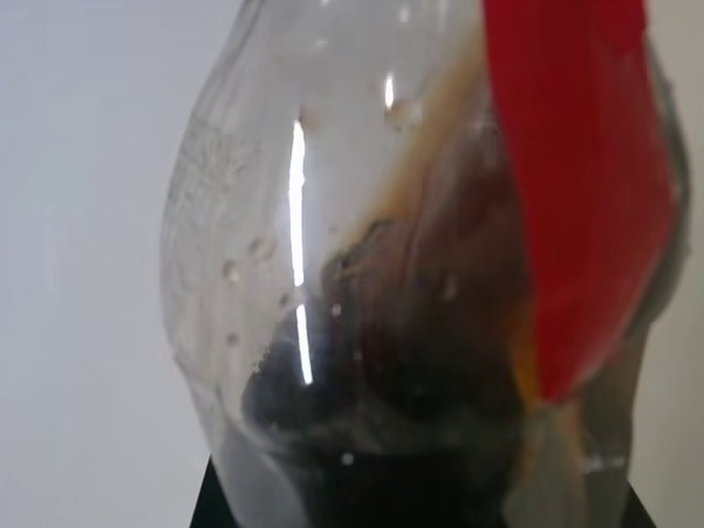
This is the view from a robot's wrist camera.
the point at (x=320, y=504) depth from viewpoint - 6.0cm.
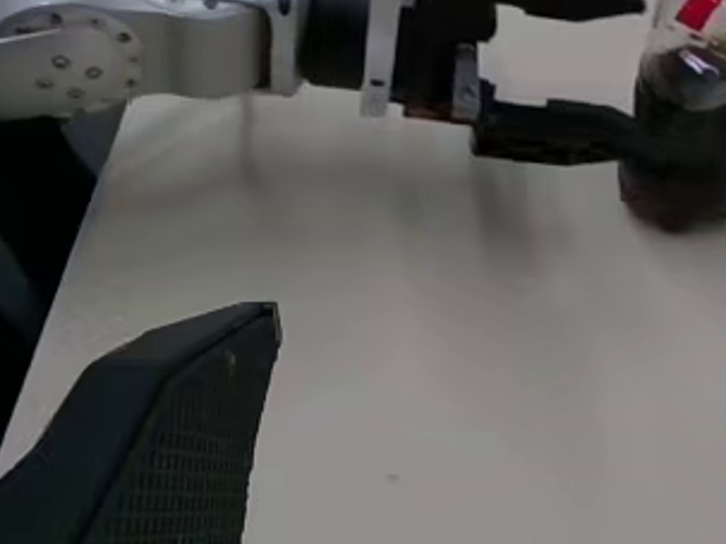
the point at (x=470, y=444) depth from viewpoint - 34.4cm.
